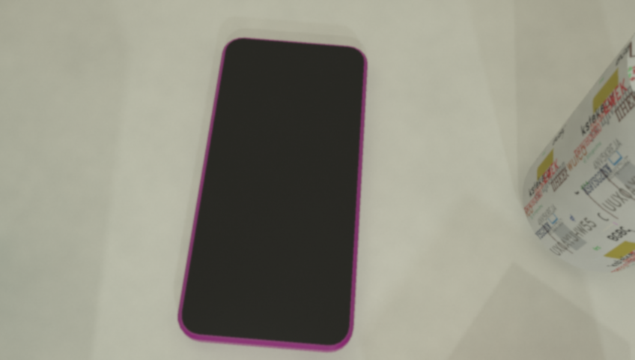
How far from the camera would you say the spot at pixel (624, 75) is?
Answer:
Approximately 8.2 inches.
Depth estimate for the phone at pixel (278, 199), please.
Answer:
Approximately 11.7 inches.
the spot at pixel (148, 95) vs the spot at pixel (239, 278), which is further away
Answer:
The spot at pixel (148, 95).
closer one? the spot at pixel (180, 301) / the spot at pixel (490, 61)
Answer:
The spot at pixel (180, 301).
What's the distance to the spot at pixel (276, 118) from the camera position?
Answer:
Approximately 12.4 inches.
What distance separates the phone at pixel (278, 199) from the spot at pixel (624, 75)?
Answer:
Approximately 6.1 inches.
I'd like to know the distance between the spot at pixel (276, 118) and the spot at pixel (180, 301).
Answer:
Approximately 4.0 inches.
At what distance from the camera does the spot at pixel (199, 109) appear?
Answer:
Approximately 12.8 inches.
